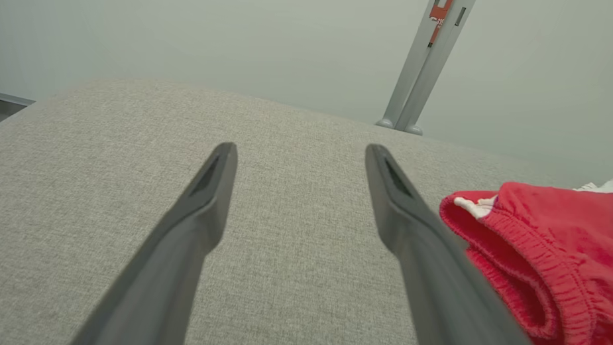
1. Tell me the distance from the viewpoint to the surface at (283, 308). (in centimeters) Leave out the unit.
19.7
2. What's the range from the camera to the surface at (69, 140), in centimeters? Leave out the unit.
27.2
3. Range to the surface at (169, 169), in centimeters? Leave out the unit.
26.4
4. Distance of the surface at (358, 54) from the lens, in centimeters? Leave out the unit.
64.5
